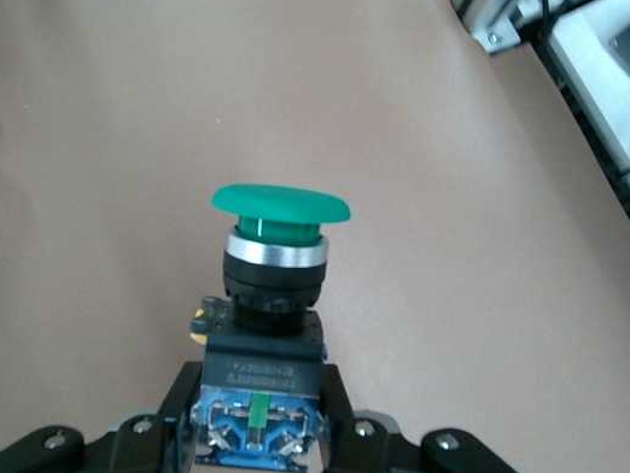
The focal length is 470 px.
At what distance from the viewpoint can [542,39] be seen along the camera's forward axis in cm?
39.1

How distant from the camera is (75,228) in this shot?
1.200ft

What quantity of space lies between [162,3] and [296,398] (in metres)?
0.38

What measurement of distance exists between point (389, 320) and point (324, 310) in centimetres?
5.1

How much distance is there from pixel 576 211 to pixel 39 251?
1.421ft

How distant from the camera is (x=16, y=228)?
0.36 meters

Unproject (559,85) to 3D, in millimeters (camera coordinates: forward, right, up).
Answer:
(393, 204, 127)

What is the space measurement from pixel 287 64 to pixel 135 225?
182mm

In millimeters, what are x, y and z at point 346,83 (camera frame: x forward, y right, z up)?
(387, 26, 128)

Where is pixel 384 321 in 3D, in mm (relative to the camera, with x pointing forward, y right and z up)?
(368, 53, -66)

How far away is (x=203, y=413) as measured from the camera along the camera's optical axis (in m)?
0.13

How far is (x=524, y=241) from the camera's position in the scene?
379 mm

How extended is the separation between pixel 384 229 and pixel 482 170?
0.10m

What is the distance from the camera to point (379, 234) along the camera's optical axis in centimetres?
37.5

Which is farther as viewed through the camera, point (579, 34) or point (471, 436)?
point (579, 34)

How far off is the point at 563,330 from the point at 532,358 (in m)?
0.03

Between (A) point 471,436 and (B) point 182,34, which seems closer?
(A) point 471,436

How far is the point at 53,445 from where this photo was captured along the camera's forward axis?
0.347 ft

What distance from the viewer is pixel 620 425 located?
36.6 centimetres

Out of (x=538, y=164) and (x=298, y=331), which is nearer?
(x=298, y=331)

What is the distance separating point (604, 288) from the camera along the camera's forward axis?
378 mm
